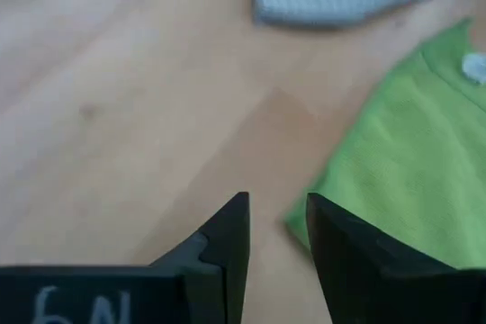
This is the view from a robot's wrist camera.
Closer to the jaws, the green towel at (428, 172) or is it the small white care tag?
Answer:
The green towel
